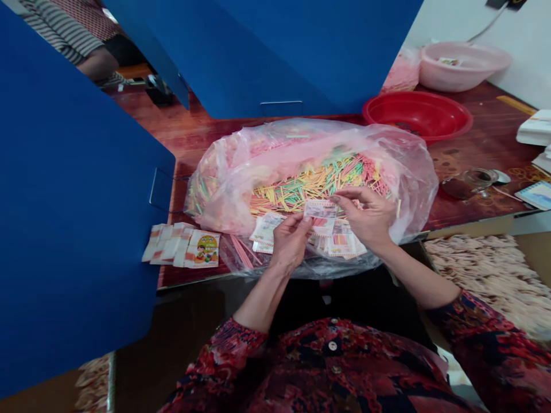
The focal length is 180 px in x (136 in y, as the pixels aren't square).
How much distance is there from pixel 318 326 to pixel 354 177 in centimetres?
46.5

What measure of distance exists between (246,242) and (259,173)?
219mm

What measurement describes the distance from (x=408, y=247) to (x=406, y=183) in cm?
27.6

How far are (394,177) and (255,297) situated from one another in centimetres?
49.3

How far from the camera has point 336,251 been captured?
14.46 inches

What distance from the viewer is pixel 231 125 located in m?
0.706

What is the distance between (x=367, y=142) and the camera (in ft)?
1.453

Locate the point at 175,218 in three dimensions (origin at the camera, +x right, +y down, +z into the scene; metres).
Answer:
(-0.262, 0.043, 0.516)

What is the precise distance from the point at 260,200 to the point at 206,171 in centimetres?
16.2

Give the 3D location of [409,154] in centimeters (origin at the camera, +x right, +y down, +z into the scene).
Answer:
(34.0, -17.7, 41.5)

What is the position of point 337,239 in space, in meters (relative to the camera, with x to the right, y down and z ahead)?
(0.136, 0.094, 0.376)

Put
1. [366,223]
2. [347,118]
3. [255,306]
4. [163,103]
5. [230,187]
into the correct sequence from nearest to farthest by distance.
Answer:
[366,223], [255,306], [230,187], [347,118], [163,103]

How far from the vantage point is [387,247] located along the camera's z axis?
0.801 feet

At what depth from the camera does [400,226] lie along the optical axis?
0.402 meters

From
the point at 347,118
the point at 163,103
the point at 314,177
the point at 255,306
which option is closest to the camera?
the point at 255,306

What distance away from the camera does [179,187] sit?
1.868 ft

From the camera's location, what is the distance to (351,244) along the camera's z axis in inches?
14.69

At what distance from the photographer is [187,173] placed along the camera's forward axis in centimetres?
59.7

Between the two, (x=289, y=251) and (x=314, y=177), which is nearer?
(x=289, y=251)

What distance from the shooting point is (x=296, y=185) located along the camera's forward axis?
19.52 inches

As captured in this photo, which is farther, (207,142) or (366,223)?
(207,142)

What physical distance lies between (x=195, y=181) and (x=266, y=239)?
25.7 centimetres

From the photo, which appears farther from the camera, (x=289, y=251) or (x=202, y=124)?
(x=202, y=124)
